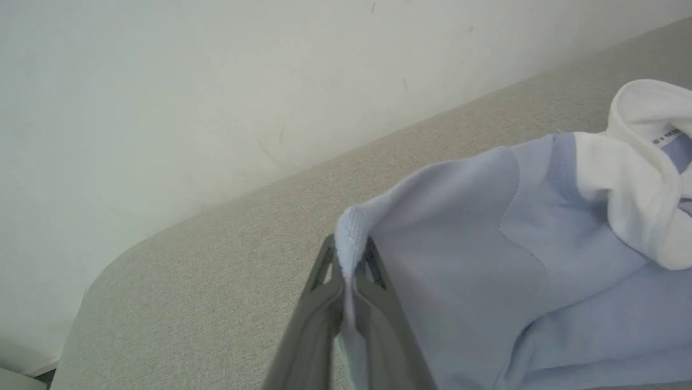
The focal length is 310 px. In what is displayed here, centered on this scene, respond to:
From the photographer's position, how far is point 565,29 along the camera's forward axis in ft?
1.712

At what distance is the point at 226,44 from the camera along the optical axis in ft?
1.440

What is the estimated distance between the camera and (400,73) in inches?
20.32

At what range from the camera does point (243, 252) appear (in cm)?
34.5

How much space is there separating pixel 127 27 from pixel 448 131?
0.433 m

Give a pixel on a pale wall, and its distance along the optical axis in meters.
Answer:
[209, 71], 0.457 meters

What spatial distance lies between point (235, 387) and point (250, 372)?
0.049 feet

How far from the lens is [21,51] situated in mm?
391

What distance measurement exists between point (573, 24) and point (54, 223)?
3.218 feet

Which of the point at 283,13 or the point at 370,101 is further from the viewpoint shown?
the point at 370,101

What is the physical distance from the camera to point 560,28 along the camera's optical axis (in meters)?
0.520

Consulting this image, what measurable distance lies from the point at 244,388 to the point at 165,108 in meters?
0.413

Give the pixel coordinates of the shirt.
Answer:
(463,282)

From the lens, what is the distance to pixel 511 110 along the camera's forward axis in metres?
0.397

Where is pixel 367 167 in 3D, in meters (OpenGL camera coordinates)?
(0.027, 0.034, -0.395)

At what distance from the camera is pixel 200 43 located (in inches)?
16.98

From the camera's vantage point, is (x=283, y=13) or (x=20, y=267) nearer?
(x=283, y=13)

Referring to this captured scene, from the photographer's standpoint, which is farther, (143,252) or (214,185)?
(214,185)

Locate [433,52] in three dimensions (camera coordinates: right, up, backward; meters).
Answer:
(0.142, 0.232, -0.505)
